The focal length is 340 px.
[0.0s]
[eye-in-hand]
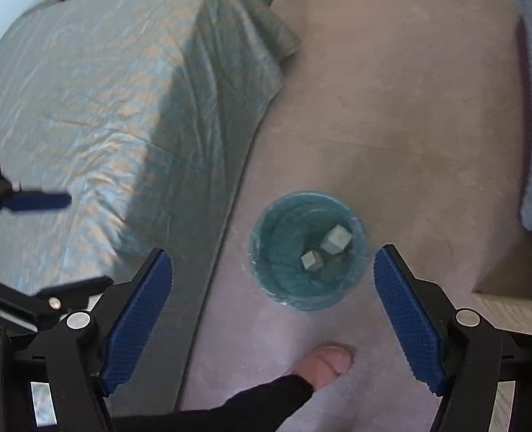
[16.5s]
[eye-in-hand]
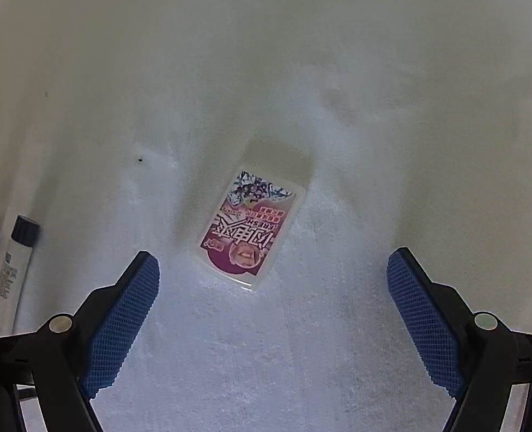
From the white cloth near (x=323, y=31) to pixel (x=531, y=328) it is 17.1 centimeters.
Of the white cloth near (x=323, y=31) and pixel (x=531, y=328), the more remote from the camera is the white cloth near (x=323, y=31).
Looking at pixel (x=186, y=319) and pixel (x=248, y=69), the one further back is pixel (x=248, y=69).
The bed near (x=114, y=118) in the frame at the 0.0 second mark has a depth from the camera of 63.7 centimeters.
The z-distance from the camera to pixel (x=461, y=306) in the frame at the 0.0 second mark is 74.1 centimeters.
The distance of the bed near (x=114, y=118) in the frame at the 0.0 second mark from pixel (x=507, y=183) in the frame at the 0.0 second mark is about 99.4 centimeters.
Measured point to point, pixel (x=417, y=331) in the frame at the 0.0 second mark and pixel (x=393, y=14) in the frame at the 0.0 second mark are 117.4 centimeters apart.
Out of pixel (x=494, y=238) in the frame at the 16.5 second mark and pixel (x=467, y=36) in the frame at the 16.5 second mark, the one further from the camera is pixel (x=467, y=36) in the frame at the 16.5 second mark.
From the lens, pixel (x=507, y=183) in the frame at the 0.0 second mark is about 73.8 centimeters away.
